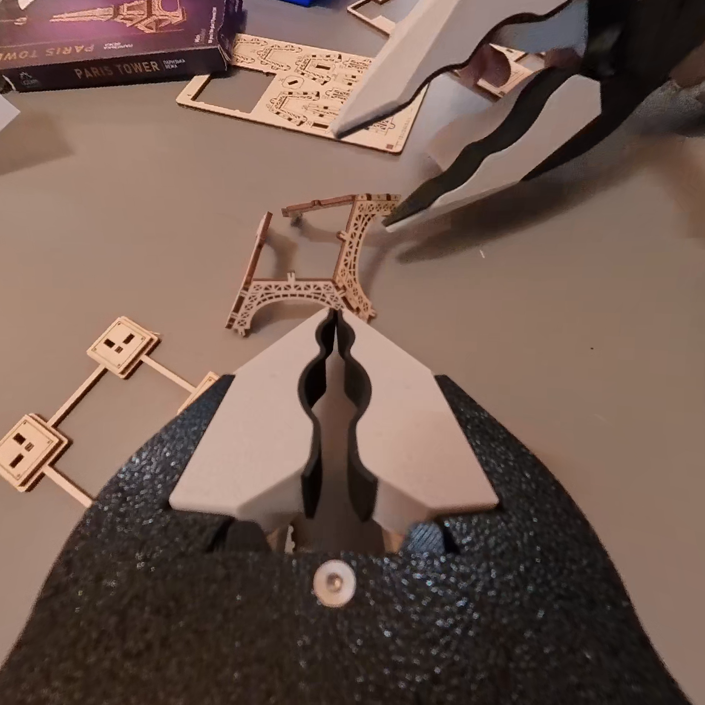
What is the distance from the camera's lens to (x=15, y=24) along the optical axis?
0.243 meters

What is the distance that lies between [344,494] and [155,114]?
0.915 feet

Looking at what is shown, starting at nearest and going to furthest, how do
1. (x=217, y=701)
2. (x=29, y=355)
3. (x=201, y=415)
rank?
(x=217, y=701) < (x=201, y=415) < (x=29, y=355)

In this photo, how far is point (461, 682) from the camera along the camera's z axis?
43 mm

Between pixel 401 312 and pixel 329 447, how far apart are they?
0.077 m

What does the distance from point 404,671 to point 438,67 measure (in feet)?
0.519

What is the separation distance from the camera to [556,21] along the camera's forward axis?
144mm

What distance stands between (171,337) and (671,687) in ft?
0.622

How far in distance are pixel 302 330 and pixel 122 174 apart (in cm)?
19.3

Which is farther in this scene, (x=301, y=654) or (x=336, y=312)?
(x=336, y=312)

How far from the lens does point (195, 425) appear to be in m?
0.080

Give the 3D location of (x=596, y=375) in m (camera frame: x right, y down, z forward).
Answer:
(0.115, 0.011, 0.169)

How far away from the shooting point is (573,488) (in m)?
0.150

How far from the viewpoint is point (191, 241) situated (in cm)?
19.3

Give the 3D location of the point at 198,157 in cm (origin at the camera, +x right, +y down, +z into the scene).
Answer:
(-10.2, -12.8, 21.9)

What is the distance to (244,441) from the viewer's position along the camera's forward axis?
0.250 feet

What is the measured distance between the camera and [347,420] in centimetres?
15.8

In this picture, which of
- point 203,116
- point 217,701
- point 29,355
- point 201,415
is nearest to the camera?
point 217,701

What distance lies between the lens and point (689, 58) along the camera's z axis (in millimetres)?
197

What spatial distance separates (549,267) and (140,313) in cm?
22.1

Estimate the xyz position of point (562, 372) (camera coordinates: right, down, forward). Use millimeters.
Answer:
(100, 9, 169)

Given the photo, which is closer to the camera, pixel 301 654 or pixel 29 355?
pixel 301 654
